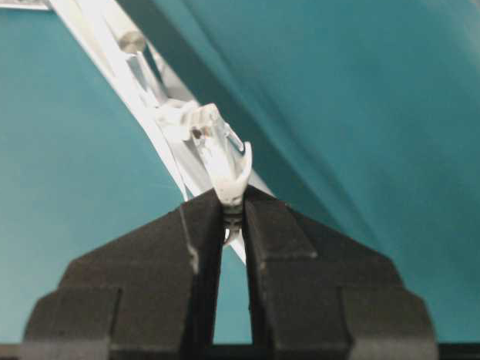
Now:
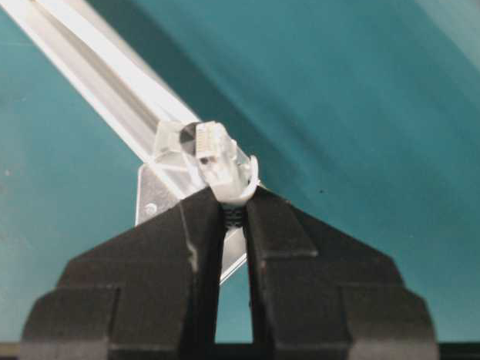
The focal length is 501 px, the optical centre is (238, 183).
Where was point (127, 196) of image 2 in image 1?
out of view
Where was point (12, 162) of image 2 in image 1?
hidden
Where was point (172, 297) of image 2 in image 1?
on the gripper
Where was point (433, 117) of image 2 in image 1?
out of view
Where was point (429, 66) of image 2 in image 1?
out of view
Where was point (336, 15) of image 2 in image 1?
[472, 202]
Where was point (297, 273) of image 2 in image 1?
on the gripper
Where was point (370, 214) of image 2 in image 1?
out of view
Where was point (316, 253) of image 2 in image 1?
on the gripper
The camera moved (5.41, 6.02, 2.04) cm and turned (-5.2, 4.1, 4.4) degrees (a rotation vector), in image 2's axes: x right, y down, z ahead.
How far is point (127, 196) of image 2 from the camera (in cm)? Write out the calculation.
Match in image 1: out of view, so can't triangulate
Estimated depth ≈ 22.8 cm
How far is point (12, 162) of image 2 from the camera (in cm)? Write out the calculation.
Match in image 1: hidden, so can't triangulate
Estimated depth ≈ 23.4 cm
